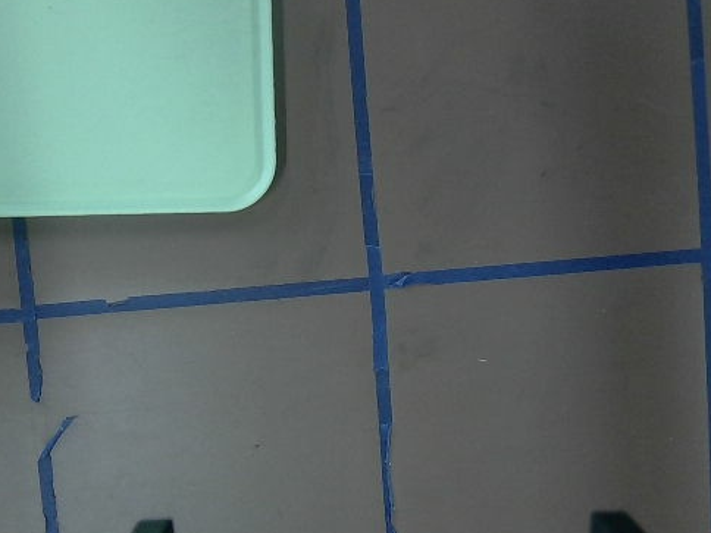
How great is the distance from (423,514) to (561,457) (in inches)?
4.32

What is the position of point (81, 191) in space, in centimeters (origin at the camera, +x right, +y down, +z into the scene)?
(-19.0, -5.2, 46.7)

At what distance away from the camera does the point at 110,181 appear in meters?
0.47

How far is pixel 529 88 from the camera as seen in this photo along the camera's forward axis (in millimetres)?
486

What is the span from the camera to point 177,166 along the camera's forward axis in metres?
0.47

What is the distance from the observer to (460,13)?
0.48 metres

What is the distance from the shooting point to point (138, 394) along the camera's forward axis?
0.48m

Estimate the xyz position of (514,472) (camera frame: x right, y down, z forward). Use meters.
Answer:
(0.117, 0.151, 0.501)

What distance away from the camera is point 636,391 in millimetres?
504

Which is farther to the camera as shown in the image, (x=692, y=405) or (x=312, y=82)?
(x=692, y=405)

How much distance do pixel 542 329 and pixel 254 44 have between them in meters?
0.28

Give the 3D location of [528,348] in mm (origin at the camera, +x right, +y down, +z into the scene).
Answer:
(124, 60, 496)

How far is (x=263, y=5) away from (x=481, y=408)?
32.2cm

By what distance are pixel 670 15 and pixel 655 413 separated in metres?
0.28

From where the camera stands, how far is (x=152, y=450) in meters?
0.48

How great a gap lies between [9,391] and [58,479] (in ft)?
0.24

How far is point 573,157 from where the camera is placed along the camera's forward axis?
0.49m

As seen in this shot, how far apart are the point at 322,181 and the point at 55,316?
211 millimetres

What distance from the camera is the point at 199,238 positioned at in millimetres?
476
